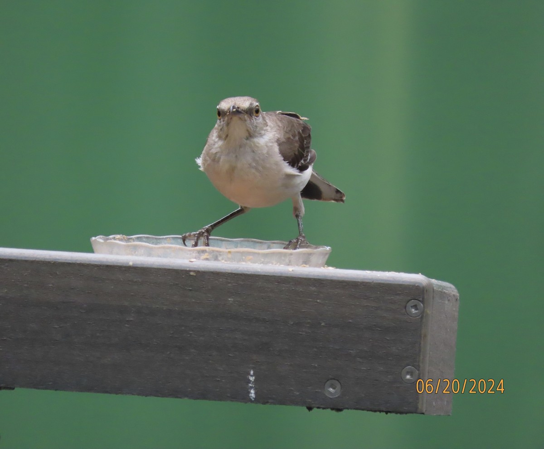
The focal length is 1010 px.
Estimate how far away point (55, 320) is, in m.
0.496
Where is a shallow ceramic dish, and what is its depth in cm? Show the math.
Location: (213, 250)
Edge pixels: (90, 243), (327, 256)
Size in pixels = √((327 − 90)² + (256 − 243)²) = 237 px
Physical size ≈ 13.1 cm
Depth = focal length × physical size ÷ size in pixels = 1010 × 13.1 ÷ 237 = 55.8 cm
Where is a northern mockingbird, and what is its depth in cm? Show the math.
Location: (261, 162)
Edge pixels: (217, 119), (305, 240)
Size in pixels = √((305 − 217)² + (240 − 119)²) = 150 px
Physical size ≈ 9.8 cm
Depth = focal length × physical size ÷ size in pixels = 1010 × 9.8 ÷ 150 = 66.0 cm
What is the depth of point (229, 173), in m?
0.646
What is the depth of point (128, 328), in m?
0.494
